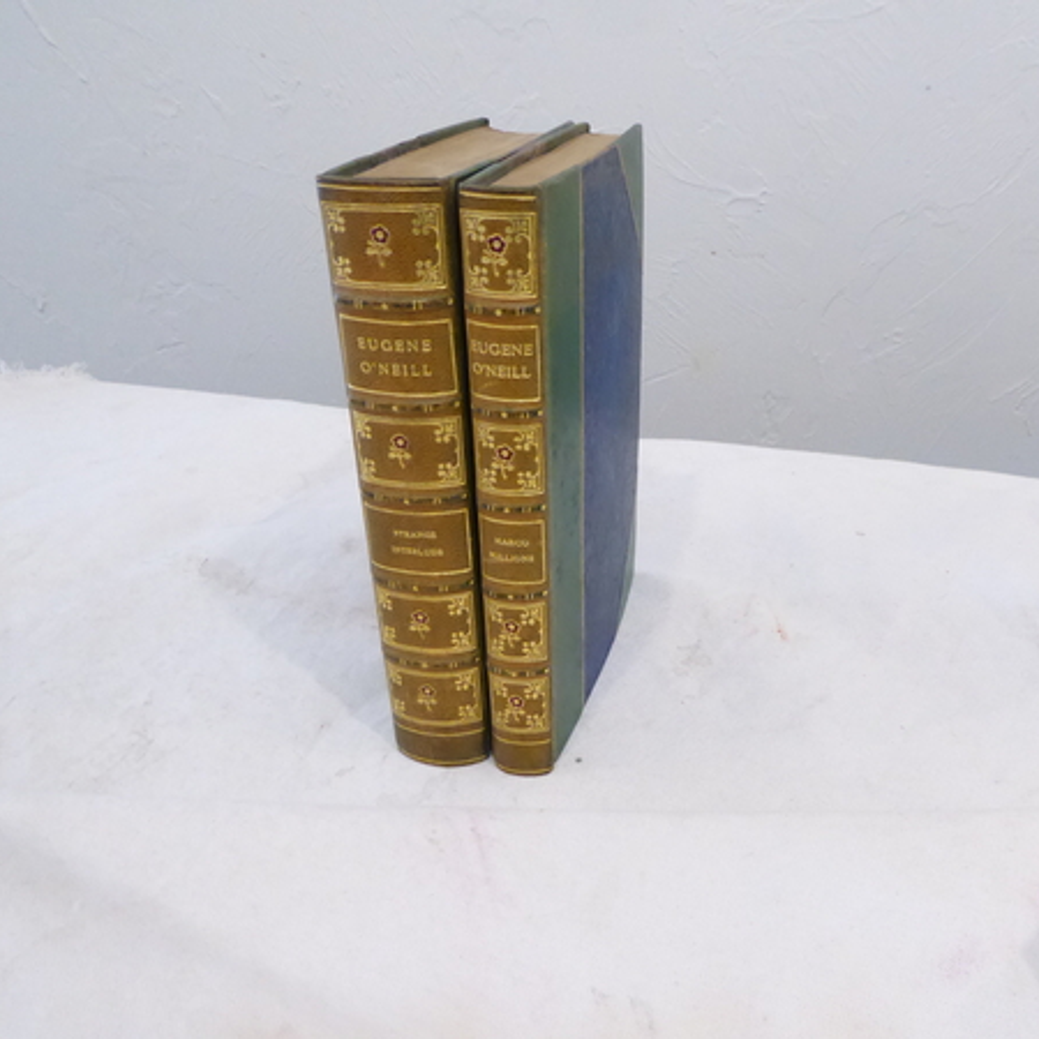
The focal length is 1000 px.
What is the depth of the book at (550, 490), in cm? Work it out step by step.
Edges: (550, 131), (550, 772)
Actual span ≈ 24.5 cm
Span in the image = 772 - 131 = 641 px
Distance = focal length * actual span / span in the image = 1000 * 24.5 / 641 = 38.2 cm
